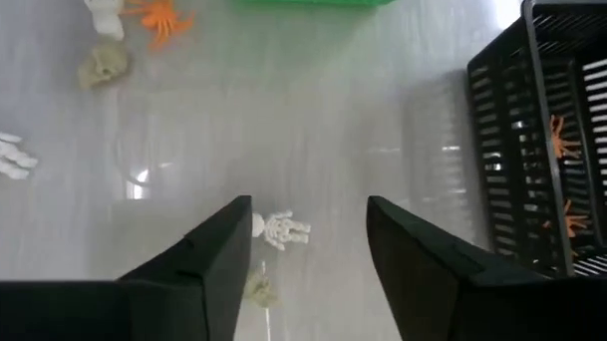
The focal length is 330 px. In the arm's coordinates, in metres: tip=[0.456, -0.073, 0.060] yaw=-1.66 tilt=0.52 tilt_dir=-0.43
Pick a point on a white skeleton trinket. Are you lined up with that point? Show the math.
White skeleton trinket: pixel (280, 229)
Going straight down, the gripper lands at: (286, 211)
Gap right in the picture ≈ -0.003 m
Gap up in the picture ≈ -0.009 m
Picture right, in the arm's axes = (cos(yaw), sin(yaw)) = (cos(-1.66), sin(-1.66)) = (-0.089, -0.996)
Picture up, in the arm's axes = (-sin(yaw), cos(yaw)) = (0.996, -0.089)
Move = gap right × picture right + gap up × picture up = -0.003 × (-0.089, -0.996) + (-0.009) × (0.996, -0.089) = (-0.009, 0.004) m
New position = tip + move = (0.456, -0.073) + (-0.009, 0.004) = (0.447, -0.069) m
Distance to move = √((-0.009)² + 0.004²) = 0.010 m
Lined up (within 0.02 m)? 0.010 < 0.02, so yes
